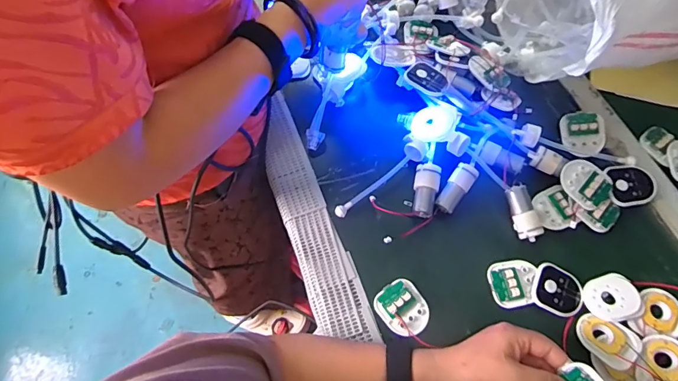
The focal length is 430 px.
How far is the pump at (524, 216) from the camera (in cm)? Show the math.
Endpoints: (511, 186), (534, 242)
Physical size ≈ 6.9 cm
Size in the image = sqrt((534 - 511)^2 + (242 - 186)^2) = 61 px
Distance from the camera = focal length * physical size / size in the image = 430 * 6.9 / 61 = 48.6 cm
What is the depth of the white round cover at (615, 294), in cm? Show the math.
Endpoints: (581, 297), (641, 297)
Physical size ≈ 6.4 cm
Size in the image = 641 - 581 = 60 px
Distance from the camera = focal length * physical size / size in the image = 430 * 6.4 / 60 = 45.9 cm
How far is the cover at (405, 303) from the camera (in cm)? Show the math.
Endpoints: (385, 286), (420, 333)
Physical size ≈ 6.5 cm
Size in the image = sqrt((420 - 385)^2 + (333 - 286)^2) = 59 px
Distance from the camera = focal length * physical size / size in the image = 430 * 6.5 / 59 = 47.4 cm
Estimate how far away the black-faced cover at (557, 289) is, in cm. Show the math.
Endpoints: (556, 265), (556, 315)
Physical size ≈ 5.5 cm
Size in the image = 315 - 265 = 50 px
Distance from the camera = focal length * physical size / size in the image = 430 * 5.5 / 50 = 47.3 cm
